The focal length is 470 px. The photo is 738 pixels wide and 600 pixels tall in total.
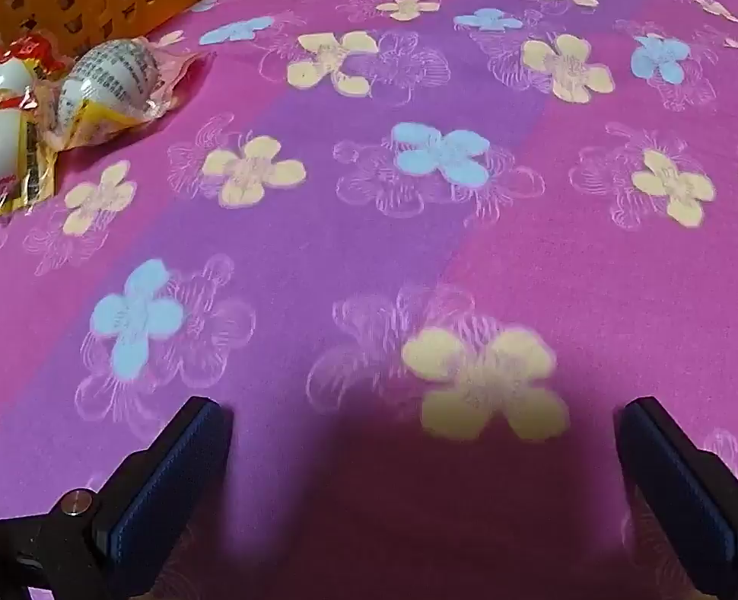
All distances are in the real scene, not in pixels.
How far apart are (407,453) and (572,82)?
174 millimetres

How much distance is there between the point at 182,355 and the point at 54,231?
0.097m

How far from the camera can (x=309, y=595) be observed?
0.305 ft

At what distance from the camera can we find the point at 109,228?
0.528ft

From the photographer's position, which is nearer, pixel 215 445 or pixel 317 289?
pixel 215 445

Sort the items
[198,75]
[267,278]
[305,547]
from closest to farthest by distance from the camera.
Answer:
1. [305,547]
2. [267,278]
3. [198,75]

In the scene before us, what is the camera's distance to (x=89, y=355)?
132mm

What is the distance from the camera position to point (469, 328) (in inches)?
4.96

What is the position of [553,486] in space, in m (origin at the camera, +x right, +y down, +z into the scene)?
(0.043, 0.046, 0.101)

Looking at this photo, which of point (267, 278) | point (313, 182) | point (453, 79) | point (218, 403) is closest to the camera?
point (218, 403)

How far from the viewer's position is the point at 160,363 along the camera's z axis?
12.9 cm

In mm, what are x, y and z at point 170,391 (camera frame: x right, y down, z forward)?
(-57, 26, 124)

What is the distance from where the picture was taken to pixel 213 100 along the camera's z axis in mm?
196

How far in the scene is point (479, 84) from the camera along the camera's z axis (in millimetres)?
182

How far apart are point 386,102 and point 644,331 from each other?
13.3cm

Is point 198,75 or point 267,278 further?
point 198,75

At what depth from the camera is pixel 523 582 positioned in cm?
8.9

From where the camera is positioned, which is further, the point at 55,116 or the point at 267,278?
the point at 55,116

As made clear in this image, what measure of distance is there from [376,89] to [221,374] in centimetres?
13.3

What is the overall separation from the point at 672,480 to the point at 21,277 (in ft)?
0.729

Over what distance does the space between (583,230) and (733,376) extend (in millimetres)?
69

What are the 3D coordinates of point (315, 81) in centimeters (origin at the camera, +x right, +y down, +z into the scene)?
(-2.6, -9.6, 19.2)

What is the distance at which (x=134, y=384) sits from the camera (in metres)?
0.126
